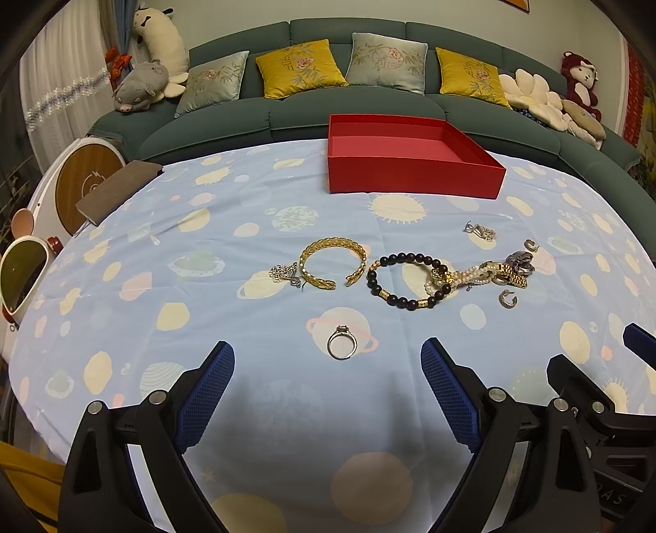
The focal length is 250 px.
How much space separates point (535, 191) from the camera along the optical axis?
313mm

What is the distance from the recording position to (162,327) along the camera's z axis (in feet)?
0.603

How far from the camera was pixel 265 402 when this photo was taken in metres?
0.146

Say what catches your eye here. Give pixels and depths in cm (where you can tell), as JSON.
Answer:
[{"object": "dark bead bracelet", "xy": [404, 279]}, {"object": "silver ring", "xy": [342, 347]}, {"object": "empty red box", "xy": [409, 173], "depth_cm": 27.6}, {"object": "brown flat case", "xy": [118, 191], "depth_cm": 38.2}, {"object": "round white-and-wood appliance", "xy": [82, 179]}, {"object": "gold cuff bangle", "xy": [333, 263]}]

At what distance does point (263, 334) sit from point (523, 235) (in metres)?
0.305

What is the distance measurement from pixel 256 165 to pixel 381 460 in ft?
1.401

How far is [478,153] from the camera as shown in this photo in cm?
31.7

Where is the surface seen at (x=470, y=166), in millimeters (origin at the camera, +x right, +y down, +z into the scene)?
(175, -136, 260)

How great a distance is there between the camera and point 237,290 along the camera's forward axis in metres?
0.210

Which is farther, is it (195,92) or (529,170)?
(195,92)

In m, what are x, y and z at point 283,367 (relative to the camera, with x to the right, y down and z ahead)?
(-0.031, 0.062, 0.162)

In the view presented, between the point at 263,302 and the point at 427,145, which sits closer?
the point at 263,302

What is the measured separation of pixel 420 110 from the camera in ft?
2.623

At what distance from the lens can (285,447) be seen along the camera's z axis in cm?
12.5

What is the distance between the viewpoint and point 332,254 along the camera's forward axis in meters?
0.231

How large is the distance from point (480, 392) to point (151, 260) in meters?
0.319

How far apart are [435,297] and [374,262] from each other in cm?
6.3

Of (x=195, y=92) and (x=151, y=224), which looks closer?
(x=151, y=224)
